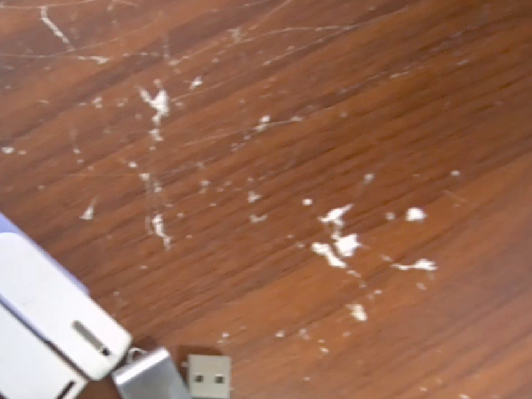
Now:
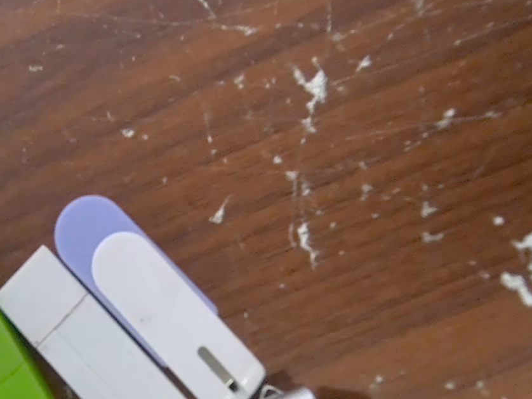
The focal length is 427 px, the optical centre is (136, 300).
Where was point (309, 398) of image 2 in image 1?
[164, 354]
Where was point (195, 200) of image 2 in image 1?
[68, 202]
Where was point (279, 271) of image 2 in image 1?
[140, 255]
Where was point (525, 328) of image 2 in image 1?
[333, 284]
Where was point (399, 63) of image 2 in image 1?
[223, 81]
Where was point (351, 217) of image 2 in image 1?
[194, 207]
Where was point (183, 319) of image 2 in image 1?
[58, 300]
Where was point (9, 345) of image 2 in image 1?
out of view
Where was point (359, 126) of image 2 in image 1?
[197, 133]
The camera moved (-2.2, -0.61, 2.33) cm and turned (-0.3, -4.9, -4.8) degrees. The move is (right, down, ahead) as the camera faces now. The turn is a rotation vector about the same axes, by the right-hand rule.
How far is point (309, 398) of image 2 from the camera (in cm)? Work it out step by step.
In image 1: (164, 354)
Lens distortion: small, but non-square pixels can throw off triangulation
Depth by eye ~ 9.7 cm
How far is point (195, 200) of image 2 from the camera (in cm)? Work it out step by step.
In image 1: (68, 202)
Lens distortion: small, but non-square pixels can throw off triangulation
Depth by eye ~ 10.9 cm
